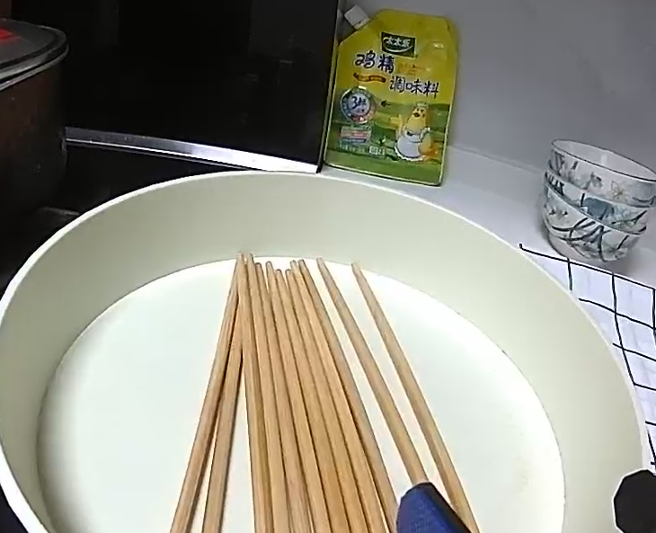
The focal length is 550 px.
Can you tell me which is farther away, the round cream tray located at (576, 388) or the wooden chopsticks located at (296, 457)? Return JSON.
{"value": "round cream tray"}
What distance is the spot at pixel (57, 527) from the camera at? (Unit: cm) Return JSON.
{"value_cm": 17.5}
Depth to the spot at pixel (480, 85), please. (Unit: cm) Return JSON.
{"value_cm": 55.6}
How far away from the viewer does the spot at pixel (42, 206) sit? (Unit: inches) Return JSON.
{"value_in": 11.9}
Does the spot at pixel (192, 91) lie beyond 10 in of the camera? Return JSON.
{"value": true}
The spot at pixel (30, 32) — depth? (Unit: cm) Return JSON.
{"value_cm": 27.8}
